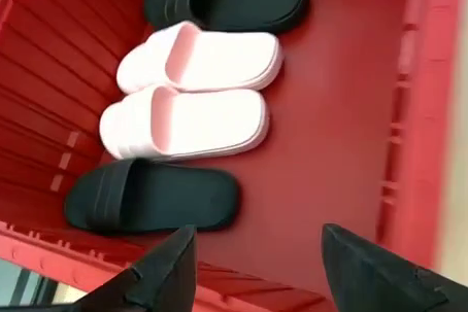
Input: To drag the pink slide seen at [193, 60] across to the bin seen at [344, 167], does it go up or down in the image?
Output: down
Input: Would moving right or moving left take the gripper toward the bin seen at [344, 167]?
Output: right
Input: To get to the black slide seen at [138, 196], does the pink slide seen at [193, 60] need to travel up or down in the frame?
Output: down
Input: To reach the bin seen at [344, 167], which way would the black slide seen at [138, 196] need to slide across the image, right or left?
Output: right
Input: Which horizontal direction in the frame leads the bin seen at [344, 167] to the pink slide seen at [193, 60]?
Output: left
